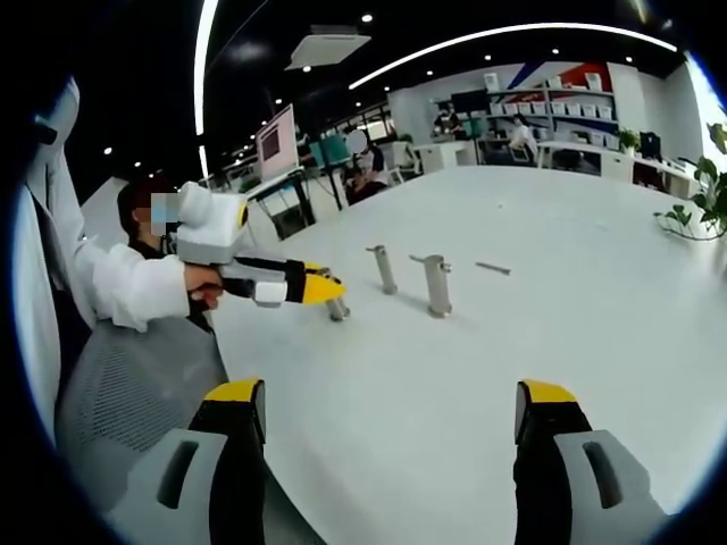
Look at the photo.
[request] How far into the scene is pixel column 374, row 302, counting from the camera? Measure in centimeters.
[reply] 30 cm
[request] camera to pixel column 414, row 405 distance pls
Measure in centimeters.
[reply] 17 cm
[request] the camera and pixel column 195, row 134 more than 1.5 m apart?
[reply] yes
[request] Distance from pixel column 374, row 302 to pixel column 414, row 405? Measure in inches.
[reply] 6 in
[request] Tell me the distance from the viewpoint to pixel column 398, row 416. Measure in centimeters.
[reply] 16 cm
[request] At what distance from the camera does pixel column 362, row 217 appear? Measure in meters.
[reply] 0.63 m
